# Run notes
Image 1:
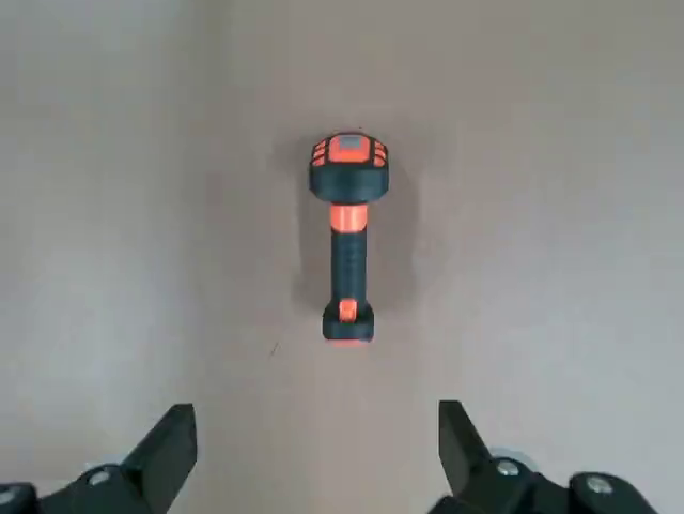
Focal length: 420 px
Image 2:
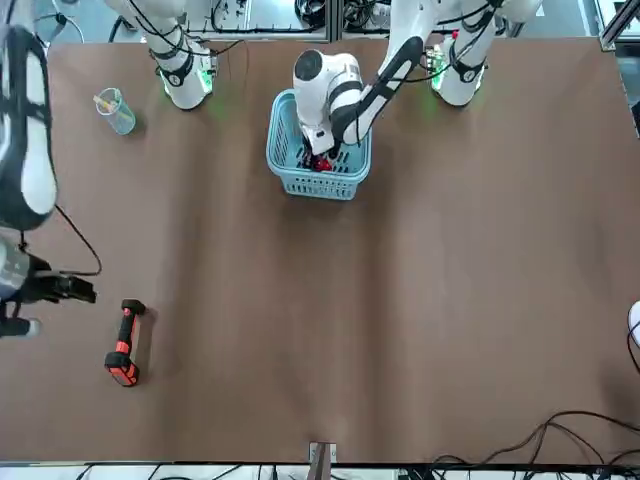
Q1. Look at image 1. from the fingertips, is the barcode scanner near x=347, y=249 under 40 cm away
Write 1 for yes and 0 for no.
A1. 1

